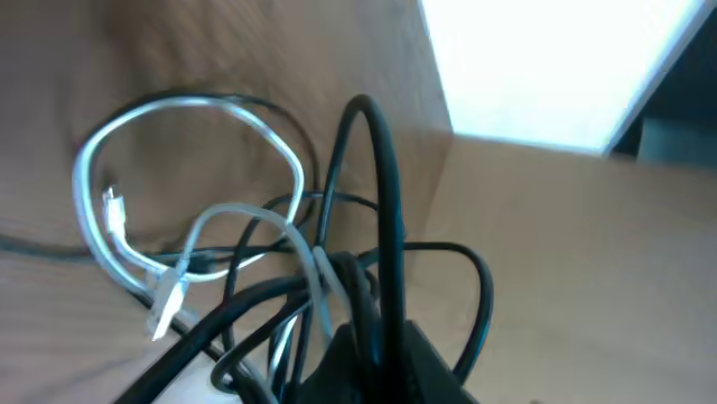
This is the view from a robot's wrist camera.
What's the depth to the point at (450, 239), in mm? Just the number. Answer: 891
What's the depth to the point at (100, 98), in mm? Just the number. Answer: 199
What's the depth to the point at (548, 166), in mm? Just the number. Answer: 863
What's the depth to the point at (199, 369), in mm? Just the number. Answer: 318
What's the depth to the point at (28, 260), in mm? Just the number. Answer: 189
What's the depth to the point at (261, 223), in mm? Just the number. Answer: 337
